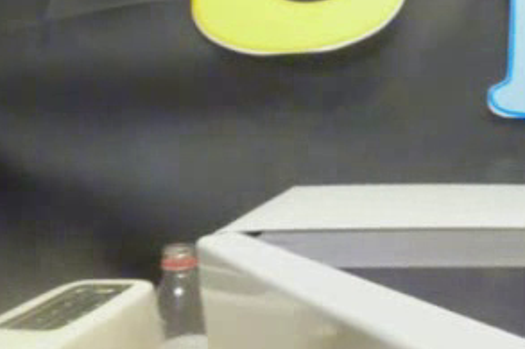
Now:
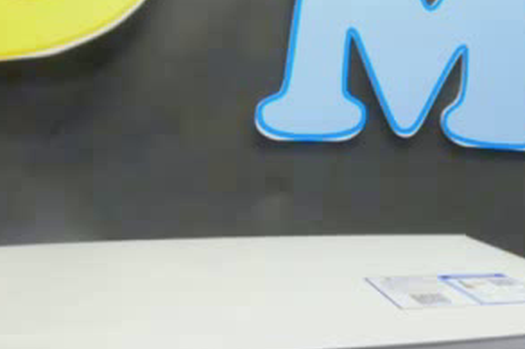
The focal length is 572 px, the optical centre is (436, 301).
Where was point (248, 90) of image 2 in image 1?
[480, 78]
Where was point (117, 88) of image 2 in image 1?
[379, 76]
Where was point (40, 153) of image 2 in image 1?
[322, 124]
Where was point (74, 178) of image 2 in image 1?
[351, 143]
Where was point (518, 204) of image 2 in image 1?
out of view
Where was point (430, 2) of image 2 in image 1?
out of view
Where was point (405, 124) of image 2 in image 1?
out of view
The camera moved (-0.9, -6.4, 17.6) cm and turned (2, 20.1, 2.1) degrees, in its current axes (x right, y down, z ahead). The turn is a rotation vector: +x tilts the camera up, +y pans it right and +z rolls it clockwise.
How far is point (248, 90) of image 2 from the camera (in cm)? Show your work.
In image 1: (480, 78)
Lens distortion: too large to triangulate
Depth by eye ≈ 52.1 cm
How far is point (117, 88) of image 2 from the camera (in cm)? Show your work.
In image 1: (379, 76)
Lens distortion: too large to triangulate
Depth by eye ≈ 45.9 cm
